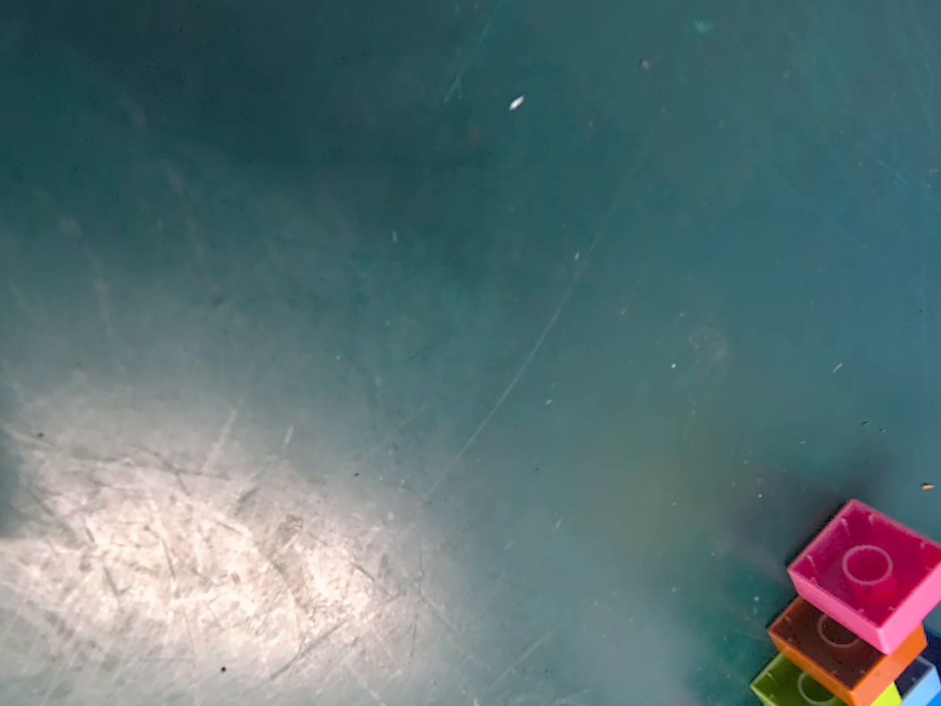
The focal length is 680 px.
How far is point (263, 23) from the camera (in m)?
0.104
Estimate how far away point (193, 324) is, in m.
0.118
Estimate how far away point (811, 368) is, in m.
0.194
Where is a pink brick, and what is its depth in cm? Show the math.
Location: (872, 572)
Opposite edges: (839, 623), (905, 527)
Span in pixels = sqrt((905 - 839)**2 + (623 - 527)**2) = 116 px
Real span ~ 3.5 cm
Depth = focal length * real span / span in pixels = 680 * 3.5 / 116 = 20.5 cm
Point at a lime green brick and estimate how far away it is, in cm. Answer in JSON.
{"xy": [798, 699], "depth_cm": 24.3}
